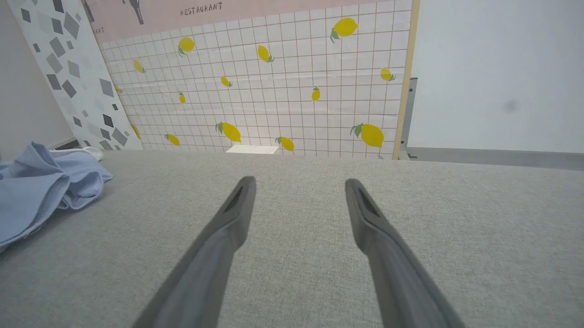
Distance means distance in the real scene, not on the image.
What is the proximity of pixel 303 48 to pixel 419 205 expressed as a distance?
0.670 meters

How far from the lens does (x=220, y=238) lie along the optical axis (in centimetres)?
7.5

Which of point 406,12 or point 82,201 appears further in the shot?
point 406,12

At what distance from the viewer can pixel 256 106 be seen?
89.3cm

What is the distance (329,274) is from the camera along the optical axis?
0.174 m

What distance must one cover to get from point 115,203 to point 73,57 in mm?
1231

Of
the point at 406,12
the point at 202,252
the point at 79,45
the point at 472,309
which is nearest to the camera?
the point at 202,252

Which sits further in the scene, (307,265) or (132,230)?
(132,230)

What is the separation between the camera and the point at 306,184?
0.957 feet

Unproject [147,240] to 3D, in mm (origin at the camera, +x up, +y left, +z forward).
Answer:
(-78, 146, 223)

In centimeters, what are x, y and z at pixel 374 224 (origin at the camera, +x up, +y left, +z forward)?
(-2.2, -2.9, 8.0)

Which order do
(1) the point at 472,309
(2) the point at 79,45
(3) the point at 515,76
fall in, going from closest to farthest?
(1) the point at 472,309
(3) the point at 515,76
(2) the point at 79,45

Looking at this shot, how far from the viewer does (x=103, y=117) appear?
1165 mm

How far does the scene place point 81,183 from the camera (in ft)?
0.961

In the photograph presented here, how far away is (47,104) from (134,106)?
102.8 centimetres

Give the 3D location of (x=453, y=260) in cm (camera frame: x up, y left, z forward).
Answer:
(-7.8, -12.9, 17.6)

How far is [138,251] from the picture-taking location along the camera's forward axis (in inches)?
8.38

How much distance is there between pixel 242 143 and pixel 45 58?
1.140 meters

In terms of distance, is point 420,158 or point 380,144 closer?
point 380,144

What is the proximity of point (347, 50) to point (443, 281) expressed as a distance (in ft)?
2.332

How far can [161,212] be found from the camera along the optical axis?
0.856 feet

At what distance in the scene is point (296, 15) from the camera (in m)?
0.701

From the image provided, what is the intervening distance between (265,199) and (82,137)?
63.81 inches
